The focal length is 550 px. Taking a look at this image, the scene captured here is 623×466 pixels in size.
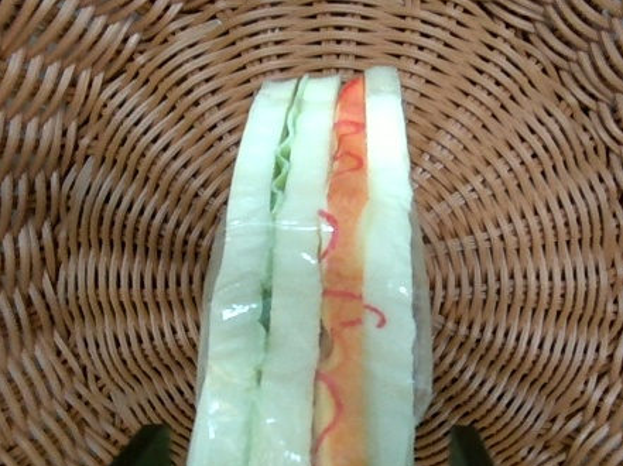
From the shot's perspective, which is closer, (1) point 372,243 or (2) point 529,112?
(1) point 372,243

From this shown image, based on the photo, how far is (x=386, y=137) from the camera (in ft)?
0.511

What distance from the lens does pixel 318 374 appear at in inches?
4.71

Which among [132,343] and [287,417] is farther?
[132,343]

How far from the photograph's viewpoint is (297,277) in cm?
13.3

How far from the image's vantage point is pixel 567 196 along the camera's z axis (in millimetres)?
194

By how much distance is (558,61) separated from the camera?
0.189 m

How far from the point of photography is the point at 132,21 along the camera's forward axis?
19.6 cm

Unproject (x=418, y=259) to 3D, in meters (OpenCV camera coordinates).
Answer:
(0.029, 0.007, 0.148)

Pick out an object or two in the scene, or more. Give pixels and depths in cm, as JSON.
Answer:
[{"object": "sandwich", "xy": [308, 329], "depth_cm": 12.6}]

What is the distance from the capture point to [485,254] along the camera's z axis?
201mm

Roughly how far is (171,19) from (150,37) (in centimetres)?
1.0

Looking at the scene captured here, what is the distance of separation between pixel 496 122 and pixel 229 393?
13.5 centimetres

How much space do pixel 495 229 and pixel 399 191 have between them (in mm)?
70

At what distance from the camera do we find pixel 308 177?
15.1 centimetres

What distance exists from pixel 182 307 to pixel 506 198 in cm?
13.0

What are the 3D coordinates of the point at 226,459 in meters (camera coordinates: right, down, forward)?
(-0.017, 0.047, 0.112)

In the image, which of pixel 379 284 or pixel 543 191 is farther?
pixel 543 191
